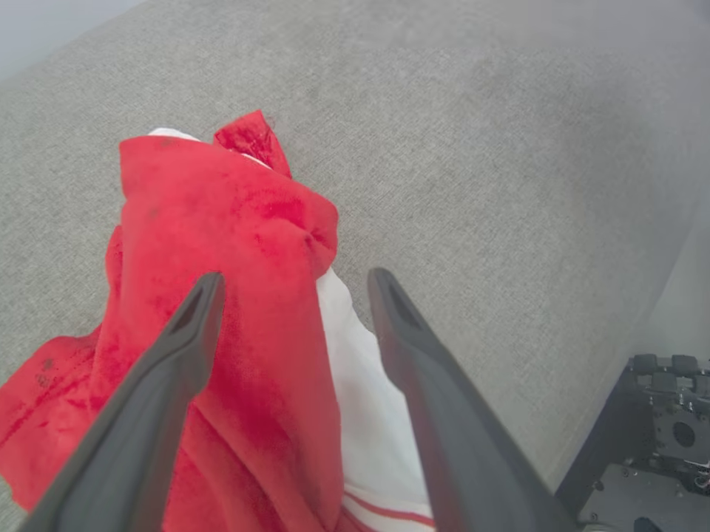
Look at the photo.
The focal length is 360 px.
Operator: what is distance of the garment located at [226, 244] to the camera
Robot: around 13.9cm
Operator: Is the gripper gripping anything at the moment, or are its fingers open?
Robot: Nothing gripped; the fingers are open.
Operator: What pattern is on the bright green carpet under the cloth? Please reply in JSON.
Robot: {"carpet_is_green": false, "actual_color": "grey", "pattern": "plain, with a fine speckled texture"}
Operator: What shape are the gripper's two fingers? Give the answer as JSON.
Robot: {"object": "gripper fingers", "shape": "long and narrow with rounded tips"}
